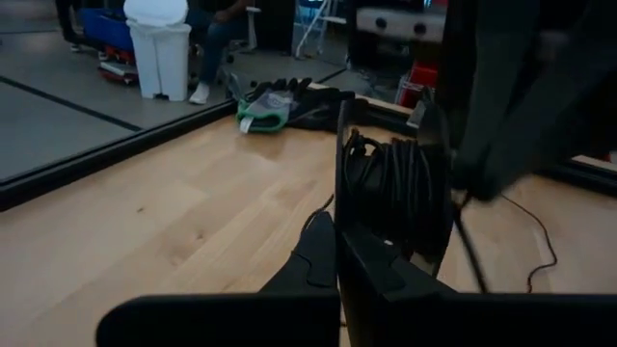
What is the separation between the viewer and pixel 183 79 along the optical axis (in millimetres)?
2581

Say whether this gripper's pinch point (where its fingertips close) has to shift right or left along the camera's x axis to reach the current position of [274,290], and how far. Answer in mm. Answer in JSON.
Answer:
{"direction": "left", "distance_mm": 17}

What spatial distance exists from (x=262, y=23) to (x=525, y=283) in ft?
12.896

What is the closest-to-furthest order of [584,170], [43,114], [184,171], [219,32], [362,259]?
[362,259] < [184,171] < [584,170] < [43,114] < [219,32]

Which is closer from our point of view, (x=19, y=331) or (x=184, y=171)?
(x=19, y=331)

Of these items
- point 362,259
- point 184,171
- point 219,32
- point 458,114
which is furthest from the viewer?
point 219,32

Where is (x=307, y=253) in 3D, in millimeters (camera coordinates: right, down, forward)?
(-1, 19, 75)

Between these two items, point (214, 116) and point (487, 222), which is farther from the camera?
point (214, 116)

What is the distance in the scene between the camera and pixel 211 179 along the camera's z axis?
36.5 cm

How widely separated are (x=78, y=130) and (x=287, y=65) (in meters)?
2.499

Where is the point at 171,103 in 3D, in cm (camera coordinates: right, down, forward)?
(-115.0, -59.7, 256.4)

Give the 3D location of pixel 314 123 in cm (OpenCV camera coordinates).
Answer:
(0.7, -8.9, 53.2)

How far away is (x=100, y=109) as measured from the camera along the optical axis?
227.9 cm

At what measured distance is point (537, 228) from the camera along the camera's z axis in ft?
1.241

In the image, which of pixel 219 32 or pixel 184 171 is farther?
pixel 219 32

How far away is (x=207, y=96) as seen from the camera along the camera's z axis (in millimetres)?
2751

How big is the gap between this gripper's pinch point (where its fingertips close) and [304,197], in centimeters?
25.4

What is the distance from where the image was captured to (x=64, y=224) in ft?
0.893

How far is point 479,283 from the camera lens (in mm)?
284

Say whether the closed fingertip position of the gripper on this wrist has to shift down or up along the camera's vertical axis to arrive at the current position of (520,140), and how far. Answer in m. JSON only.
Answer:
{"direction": "up", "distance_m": 0.028}

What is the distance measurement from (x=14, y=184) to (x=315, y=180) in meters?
0.299

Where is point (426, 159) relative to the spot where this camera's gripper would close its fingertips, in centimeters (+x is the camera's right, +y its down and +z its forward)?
(3.5, -2.5, 1.2)

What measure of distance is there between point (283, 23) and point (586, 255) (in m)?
4.115

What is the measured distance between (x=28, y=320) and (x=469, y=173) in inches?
10.54

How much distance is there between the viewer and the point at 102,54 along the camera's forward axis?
9.745ft

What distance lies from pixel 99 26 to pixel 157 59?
0.756m

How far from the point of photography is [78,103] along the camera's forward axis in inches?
90.65
